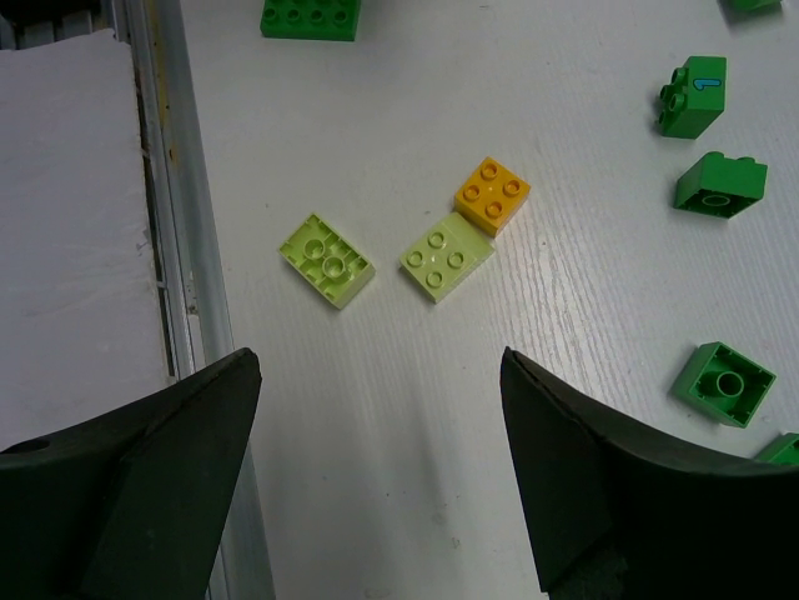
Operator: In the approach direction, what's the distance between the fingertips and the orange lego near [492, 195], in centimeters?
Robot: About 14.4 cm
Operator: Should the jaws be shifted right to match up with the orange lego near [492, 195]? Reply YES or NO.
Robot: YES
